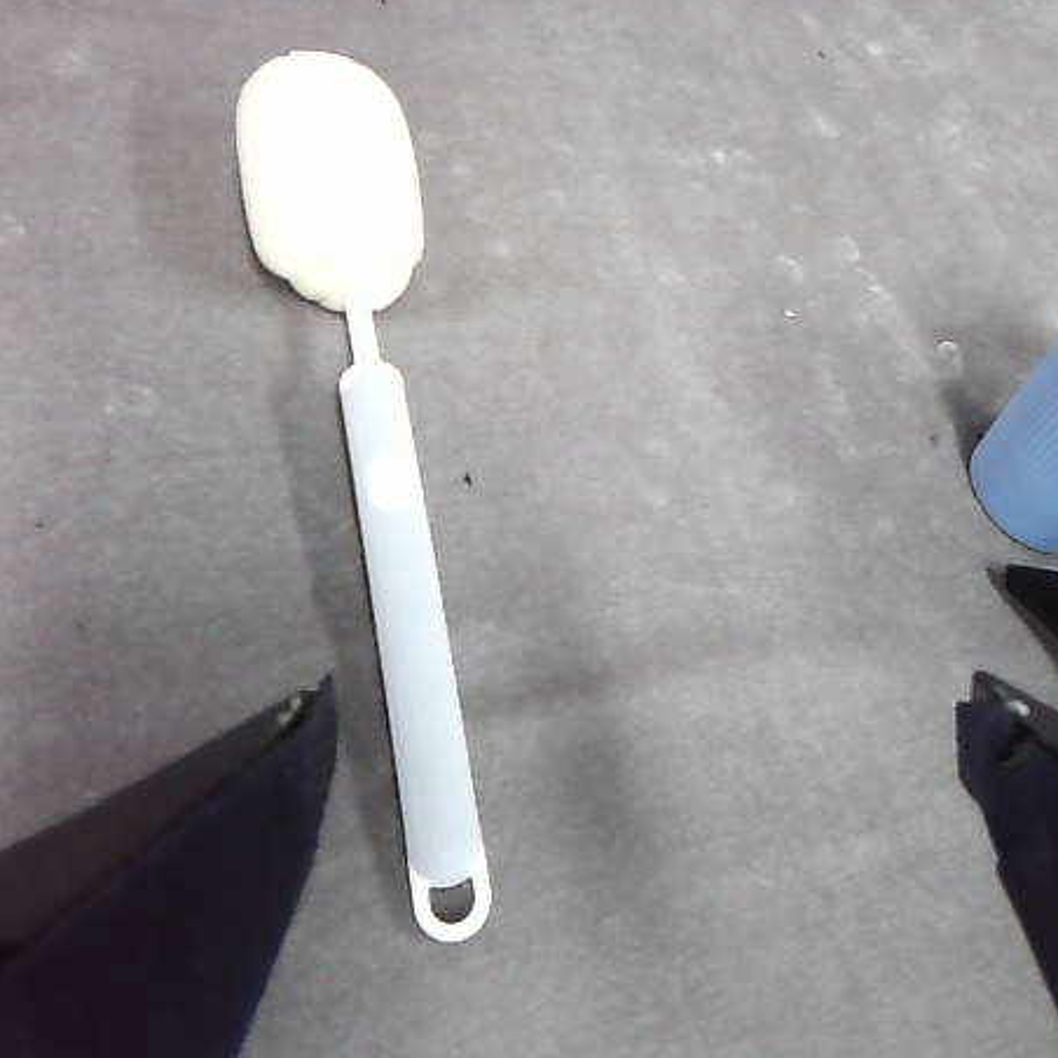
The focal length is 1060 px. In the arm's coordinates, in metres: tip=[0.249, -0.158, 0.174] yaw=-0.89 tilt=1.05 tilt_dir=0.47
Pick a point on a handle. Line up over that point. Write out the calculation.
Handle: pixel (434, 778)
Spot straight below the gripper: (420, 1004)
Gap right in the picture ≈ -0.007 m
Gap up in the picture ≈ 0.049 m
Picture right, in the arm's axes = (cos(yaw), sin(yaw)) = (cos(-0.89), sin(-0.89)) = (0.629, -0.777)
Picture up, in the arm's axes = (-sin(yaw), cos(yaw)) = (0.777, 0.629)
Move = gap right × picture right + gap up × picture up = -0.007 × (0.629, -0.777) + 0.049 × (0.777, 0.629) = (0.034, 0.036) m
Target = tip + move = (0.249, -0.158) + (0.034, 0.036) = (0.283, -0.122) m
Length of the move = √(0.034² + 0.036²) = 0.050 m
Lined up before the move (within 0.02 m)? 0.050 ≥ 0.02, so no
